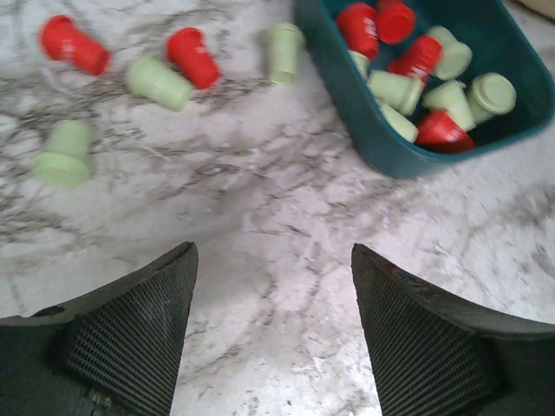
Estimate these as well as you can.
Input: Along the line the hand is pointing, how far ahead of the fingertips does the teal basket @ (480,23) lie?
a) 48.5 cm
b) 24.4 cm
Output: b
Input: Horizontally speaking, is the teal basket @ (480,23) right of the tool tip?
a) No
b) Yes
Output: b
